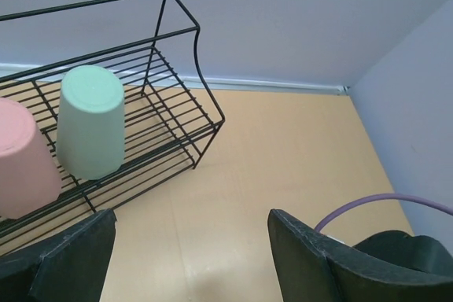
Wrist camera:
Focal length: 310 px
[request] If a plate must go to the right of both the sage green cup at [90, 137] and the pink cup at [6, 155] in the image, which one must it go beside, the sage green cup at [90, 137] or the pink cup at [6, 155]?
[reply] the sage green cup
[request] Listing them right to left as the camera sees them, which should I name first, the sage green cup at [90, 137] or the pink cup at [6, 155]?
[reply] the sage green cup
